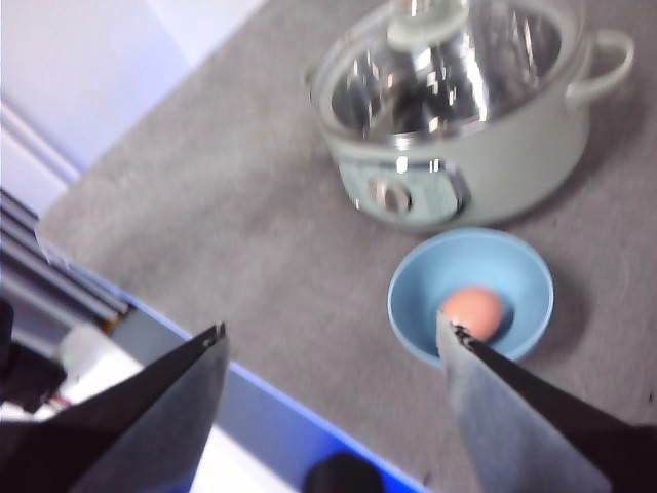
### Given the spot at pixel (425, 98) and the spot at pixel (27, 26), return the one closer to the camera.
spot at pixel (425, 98)

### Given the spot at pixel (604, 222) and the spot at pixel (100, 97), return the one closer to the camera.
spot at pixel (604, 222)

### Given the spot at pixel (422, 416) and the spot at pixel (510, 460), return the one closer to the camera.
spot at pixel (510, 460)

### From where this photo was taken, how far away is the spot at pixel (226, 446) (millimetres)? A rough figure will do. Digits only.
417

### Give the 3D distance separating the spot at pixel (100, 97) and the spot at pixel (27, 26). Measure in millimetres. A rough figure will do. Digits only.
247

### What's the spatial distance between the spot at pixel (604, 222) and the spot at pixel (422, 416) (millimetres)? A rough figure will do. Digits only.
229

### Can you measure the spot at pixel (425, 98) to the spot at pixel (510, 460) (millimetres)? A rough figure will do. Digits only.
475

